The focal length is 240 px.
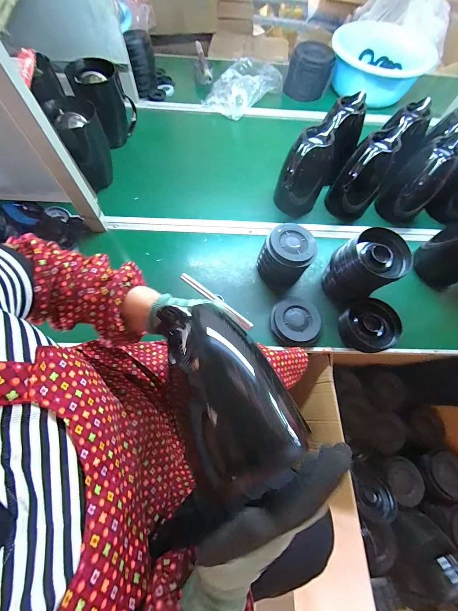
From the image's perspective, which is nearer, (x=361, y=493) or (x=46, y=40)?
(x=361, y=493)

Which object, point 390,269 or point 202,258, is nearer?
point 390,269

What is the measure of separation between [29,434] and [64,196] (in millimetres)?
591

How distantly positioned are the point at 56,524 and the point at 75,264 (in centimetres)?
28.1

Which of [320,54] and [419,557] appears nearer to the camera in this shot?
[419,557]

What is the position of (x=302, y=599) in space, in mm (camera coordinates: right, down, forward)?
(159, 637, 527)

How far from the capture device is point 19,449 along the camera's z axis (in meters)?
0.195

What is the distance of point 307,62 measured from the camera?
84.5 cm

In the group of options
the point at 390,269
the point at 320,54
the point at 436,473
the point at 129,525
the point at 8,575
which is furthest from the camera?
the point at 320,54

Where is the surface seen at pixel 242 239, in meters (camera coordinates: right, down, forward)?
(0.039, -0.188, 0.691)

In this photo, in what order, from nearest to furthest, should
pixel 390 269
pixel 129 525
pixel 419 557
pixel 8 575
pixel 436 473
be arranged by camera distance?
pixel 8 575 < pixel 129 525 < pixel 390 269 < pixel 419 557 < pixel 436 473

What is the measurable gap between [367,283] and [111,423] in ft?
1.854

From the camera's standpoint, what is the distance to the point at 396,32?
0.970m

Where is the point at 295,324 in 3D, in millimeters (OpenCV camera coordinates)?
(159, 46, 579)

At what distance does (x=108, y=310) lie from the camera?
0.314 m

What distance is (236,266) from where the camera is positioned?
2.148 ft

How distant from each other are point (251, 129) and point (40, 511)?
3.584 ft

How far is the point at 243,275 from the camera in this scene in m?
0.648

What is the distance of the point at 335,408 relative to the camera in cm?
56.4

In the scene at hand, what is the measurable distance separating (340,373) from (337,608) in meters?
0.509

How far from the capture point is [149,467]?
0.350 metres

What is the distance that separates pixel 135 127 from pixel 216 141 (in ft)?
0.914

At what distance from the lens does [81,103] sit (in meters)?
0.596
